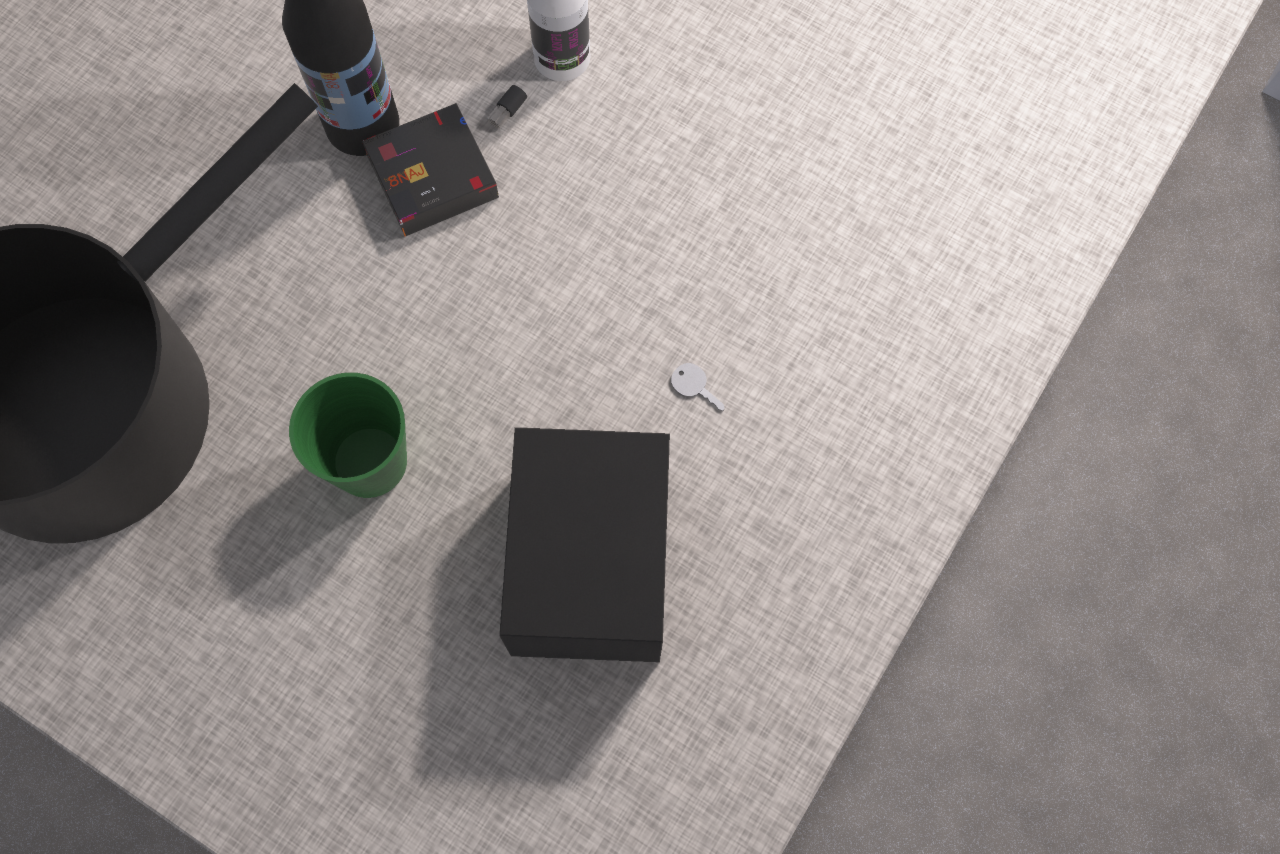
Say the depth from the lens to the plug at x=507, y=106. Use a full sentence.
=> The distance from the camera to the plug at x=507, y=106 is 41.2 inches.
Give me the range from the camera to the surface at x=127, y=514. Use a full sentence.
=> From the lens, the surface at x=127, y=514 is about 36.6 inches away.
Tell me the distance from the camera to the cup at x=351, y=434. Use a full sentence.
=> The distance from the camera to the cup at x=351, y=434 is 38.1 inches.
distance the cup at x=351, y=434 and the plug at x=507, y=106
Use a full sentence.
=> The direct distance between the cup at x=351, y=434 and the plug at x=507, y=106 works out to 11.5 inches.
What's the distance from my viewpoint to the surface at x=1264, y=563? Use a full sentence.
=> The estimated depth of the surface at x=1264, y=563 from the camera is 67.8 inches.
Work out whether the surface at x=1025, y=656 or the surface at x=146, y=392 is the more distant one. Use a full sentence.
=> In terms of distance to the camera, between the surface at x=1025, y=656 and the surface at x=146, y=392 the larger belongs to the surface at x=1025, y=656.
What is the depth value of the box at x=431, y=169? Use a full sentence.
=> The z-distance from the camera to the box at x=431, y=169 is 39.9 inches.
